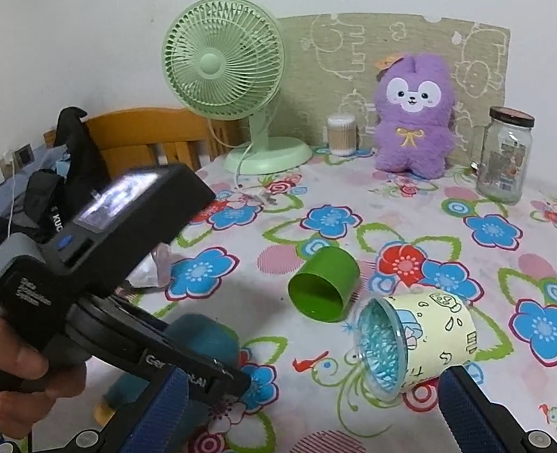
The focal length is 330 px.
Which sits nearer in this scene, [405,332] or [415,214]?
[405,332]

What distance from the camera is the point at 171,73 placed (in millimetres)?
520

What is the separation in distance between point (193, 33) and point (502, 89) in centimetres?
53.0

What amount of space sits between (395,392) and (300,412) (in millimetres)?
71

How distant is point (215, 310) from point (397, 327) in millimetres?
185

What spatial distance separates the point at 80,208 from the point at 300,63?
75.7cm

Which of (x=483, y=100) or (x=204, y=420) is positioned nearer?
(x=204, y=420)

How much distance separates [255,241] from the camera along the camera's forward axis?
16.01 inches

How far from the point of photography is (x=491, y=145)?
0.410m

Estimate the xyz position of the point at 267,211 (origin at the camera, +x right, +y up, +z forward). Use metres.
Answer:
(-0.015, 0.021, 0.471)

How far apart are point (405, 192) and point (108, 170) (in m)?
0.958

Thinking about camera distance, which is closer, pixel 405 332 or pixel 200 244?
pixel 405 332

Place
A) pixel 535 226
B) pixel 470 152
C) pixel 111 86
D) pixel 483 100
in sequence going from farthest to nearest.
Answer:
pixel 111 86 → pixel 470 152 → pixel 483 100 → pixel 535 226

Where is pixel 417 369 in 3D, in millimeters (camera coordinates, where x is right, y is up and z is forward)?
(85, -86, 176)

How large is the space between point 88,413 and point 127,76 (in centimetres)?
89.6

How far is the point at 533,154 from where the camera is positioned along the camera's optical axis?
0.481m

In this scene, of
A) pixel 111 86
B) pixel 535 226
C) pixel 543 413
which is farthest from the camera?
pixel 111 86

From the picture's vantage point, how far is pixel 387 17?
0.500m

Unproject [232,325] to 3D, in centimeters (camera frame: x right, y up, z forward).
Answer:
(-4.3, -8.9, 29.4)

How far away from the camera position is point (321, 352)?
254 mm

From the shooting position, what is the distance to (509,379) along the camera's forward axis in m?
0.195

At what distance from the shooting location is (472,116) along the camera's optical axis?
515 mm

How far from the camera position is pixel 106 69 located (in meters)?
0.850
